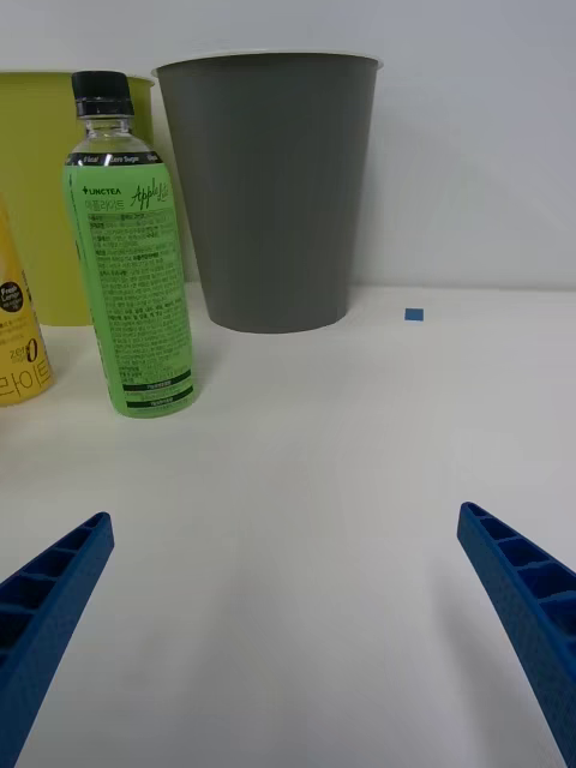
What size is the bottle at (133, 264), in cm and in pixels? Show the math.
True size ≈ 20.4 cm
Opposite edges: (93, 71), (164, 413)
Size in the image = √((164 - 93)² + (413 - 71)²) = 349 px
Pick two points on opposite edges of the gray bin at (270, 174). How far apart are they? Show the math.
True size ≈ 22.6 cm
Opposite edges: (268, 53), (268, 331)
Size in the image = 331 - 53 = 278 px
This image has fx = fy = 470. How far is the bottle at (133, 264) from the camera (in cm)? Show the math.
Depth = focal length × true size / size in the image = 470 × 20.4 / 349 = 27.5 cm
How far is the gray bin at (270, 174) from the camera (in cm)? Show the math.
Depth = focal length × true size / size in the image = 470 × 22.6 / 278 = 38.2 cm
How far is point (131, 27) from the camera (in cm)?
50.0
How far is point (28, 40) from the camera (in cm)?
51.8
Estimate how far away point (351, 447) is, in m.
0.294
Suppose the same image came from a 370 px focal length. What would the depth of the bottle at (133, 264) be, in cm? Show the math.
Depth = focal length × true size / size in the image = 370 × 20.4 / 349 = 21.6 cm
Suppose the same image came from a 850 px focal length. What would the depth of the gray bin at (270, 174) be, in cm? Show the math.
Depth = focal length × true size / size in the image = 850 × 22.6 / 278 = 69.1 cm
